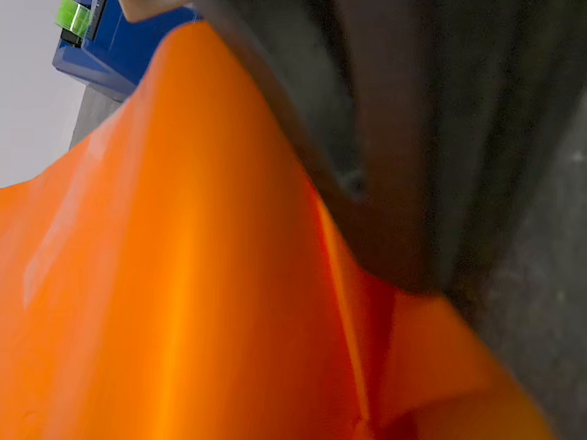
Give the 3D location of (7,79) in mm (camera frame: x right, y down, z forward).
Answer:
(-369, -172, 495)

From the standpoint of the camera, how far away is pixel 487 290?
11.2cm

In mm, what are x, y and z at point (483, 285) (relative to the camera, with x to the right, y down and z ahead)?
(43, 15, 113)

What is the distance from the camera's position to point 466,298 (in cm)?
11.5

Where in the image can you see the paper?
(447, 382)

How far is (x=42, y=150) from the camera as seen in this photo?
1.683ft

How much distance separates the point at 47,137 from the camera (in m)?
0.519

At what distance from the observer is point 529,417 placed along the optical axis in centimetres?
9.5

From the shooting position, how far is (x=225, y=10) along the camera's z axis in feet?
0.190

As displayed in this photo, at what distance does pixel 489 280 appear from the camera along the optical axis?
0.368ft

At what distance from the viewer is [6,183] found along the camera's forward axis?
19.01 inches
